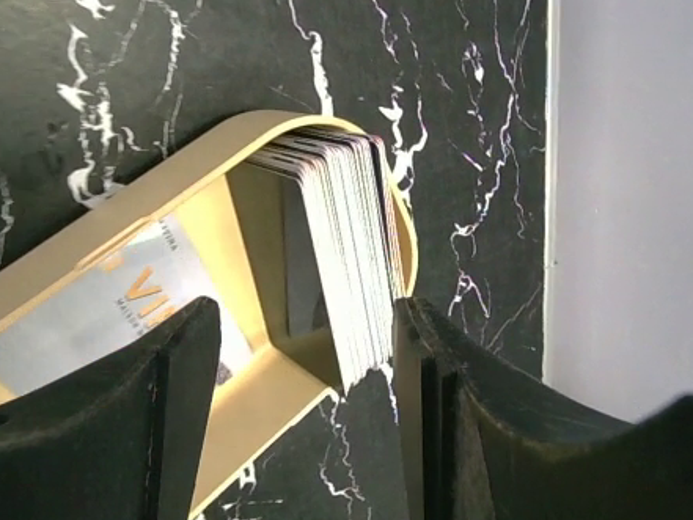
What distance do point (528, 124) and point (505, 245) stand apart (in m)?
0.068

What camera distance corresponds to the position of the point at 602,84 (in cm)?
35.7

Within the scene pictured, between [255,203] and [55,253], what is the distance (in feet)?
0.222

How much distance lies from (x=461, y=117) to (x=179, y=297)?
0.162m

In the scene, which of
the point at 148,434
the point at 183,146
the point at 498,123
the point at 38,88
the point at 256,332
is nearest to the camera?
the point at 148,434

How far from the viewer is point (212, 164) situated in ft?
0.626

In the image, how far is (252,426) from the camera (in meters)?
0.236

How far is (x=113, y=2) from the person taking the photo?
194mm

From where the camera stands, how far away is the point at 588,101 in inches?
14.46

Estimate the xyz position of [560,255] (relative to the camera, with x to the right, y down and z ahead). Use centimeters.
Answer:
(13.3, -0.3, 38.7)

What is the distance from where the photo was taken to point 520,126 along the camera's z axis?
330mm

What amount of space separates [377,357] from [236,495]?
111 mm

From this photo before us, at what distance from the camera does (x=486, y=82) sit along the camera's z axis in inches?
12.02

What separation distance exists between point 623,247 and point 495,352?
105 millimetres

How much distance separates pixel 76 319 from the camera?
21.0 cm

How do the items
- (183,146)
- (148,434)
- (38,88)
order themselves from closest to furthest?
1. (148,434)
2. (38,88)
3. (183,146)

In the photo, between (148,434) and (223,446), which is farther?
(223,446)

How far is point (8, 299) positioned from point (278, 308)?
0.099 m

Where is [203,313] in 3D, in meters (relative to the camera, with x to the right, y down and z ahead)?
(-0.031, 0.011, 0.132)

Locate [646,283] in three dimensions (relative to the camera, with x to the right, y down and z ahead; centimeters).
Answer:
(18.5, 1.4, 38.2)

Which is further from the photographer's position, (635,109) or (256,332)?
(635,109)

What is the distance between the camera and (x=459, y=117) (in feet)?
0.988

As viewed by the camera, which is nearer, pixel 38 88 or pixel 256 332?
pixel 38 88
